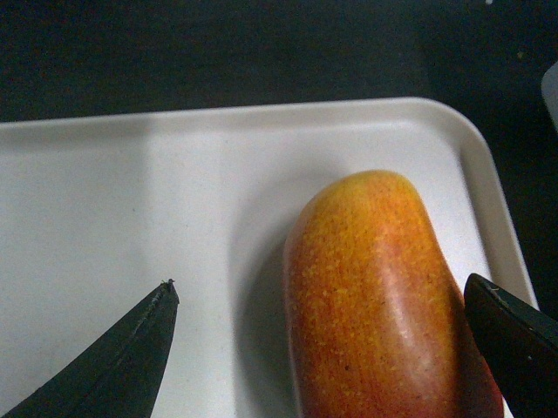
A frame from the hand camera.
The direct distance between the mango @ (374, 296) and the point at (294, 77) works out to 132 millimetres.
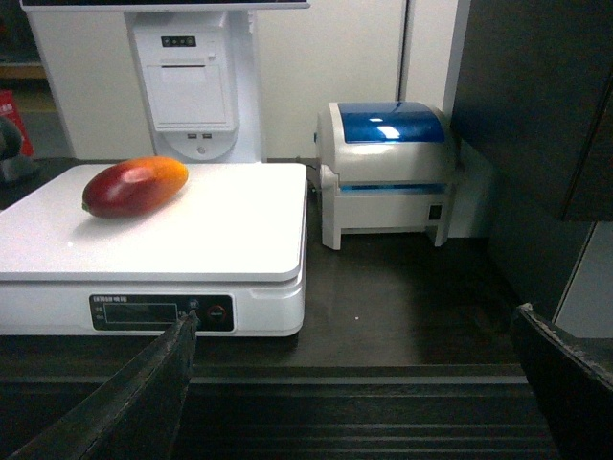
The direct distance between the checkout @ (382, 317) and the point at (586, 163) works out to 243 millimetres.
